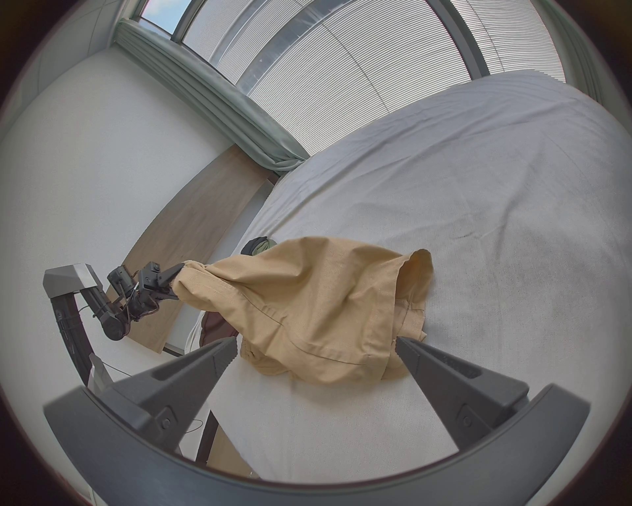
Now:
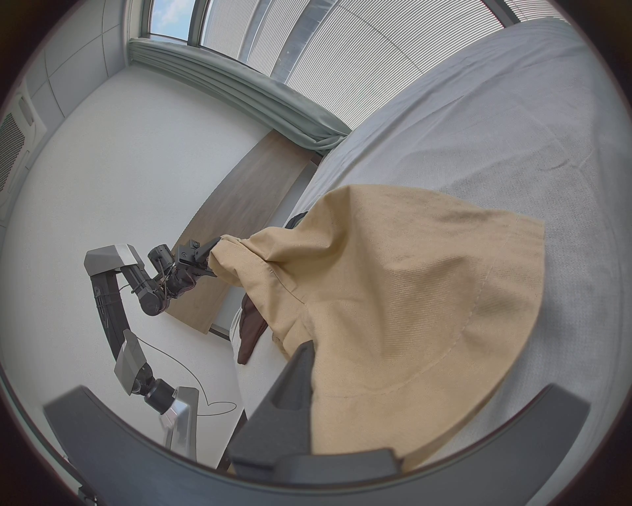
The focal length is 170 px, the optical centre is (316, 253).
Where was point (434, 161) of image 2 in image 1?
[377, 216]
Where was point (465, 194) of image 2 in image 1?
[394, 249]
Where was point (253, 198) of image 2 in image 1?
[208, 213]
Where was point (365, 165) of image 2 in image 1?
[320, 202]
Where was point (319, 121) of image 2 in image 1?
[281, 143]
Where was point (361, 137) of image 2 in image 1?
[318, 168]
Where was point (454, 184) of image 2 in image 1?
[388, 239]
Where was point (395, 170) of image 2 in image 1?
[346, 215]
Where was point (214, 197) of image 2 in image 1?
[169, 208]
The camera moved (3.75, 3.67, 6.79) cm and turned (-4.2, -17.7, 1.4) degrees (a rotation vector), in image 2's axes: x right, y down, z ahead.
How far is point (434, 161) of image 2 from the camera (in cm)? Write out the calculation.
Match in image 1: (377, 216)
Lens distortion: too large to triangulate
Depth by eye ≈ 21.0 cm
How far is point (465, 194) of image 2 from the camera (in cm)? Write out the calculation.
Match in image 1: (394, 249)
Lens distortion: too large to triangulate
Depth by eye ≈ 14.6 cm
